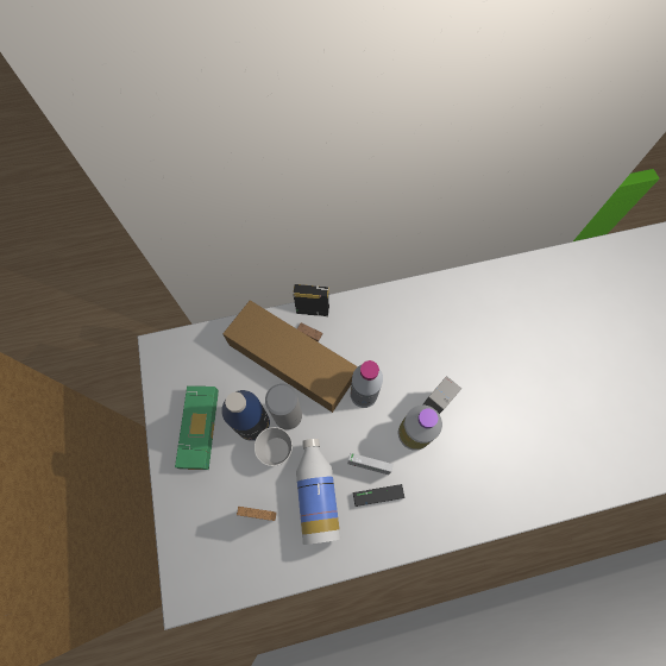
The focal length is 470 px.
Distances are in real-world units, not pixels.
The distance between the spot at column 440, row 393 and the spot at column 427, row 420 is 7.1 cm.
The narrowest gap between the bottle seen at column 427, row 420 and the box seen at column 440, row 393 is 0.7 cm.
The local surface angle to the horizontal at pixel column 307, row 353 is 0°.
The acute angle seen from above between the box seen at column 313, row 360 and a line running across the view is 33°.
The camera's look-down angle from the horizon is 68°.
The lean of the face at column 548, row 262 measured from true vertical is 90°.
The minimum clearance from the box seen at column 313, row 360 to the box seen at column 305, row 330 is 1.4 cm.
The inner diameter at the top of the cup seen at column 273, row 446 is 6.4 cm.
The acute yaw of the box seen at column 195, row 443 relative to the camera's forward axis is 2°.
